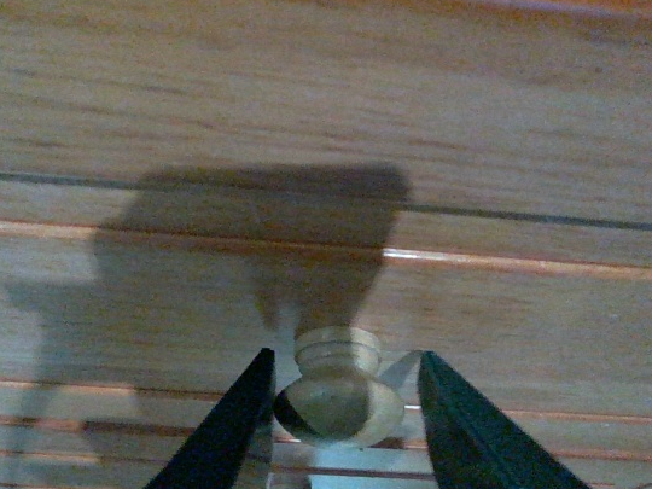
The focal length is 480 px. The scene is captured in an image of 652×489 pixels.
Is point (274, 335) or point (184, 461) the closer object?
point (184, 461)

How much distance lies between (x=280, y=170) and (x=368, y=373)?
0.044 m

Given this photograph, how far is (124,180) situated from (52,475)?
0.178 m

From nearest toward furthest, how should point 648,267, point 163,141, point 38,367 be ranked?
point 163,141 → point 648,267 → point 38,367

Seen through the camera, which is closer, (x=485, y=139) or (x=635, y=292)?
(x=485, y=139)

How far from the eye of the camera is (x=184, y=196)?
0.066 meters

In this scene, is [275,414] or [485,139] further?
[275,414]

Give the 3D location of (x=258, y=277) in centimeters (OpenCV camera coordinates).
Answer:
(-1.1, 0.5, 8.0)

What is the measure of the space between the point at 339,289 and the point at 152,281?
32mm

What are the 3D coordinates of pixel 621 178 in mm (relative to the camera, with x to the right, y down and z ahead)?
(39, -9, 66)

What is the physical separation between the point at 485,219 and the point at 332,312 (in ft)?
0.107

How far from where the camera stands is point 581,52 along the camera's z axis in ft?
0.179

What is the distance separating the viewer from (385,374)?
0.360ft

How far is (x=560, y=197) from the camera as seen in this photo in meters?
0.069

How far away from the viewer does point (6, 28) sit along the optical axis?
50mm

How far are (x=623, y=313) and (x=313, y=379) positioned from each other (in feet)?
0.191

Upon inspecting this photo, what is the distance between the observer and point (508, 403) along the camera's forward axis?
125 mm

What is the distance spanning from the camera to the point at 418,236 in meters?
0.074

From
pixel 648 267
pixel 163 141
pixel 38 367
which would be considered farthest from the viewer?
pixel 38 367

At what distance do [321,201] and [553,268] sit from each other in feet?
0.134

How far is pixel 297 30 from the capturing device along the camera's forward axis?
52 mm

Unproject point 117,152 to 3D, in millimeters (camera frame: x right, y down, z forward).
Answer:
(-27, -12, 61)

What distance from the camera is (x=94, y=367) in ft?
0.355
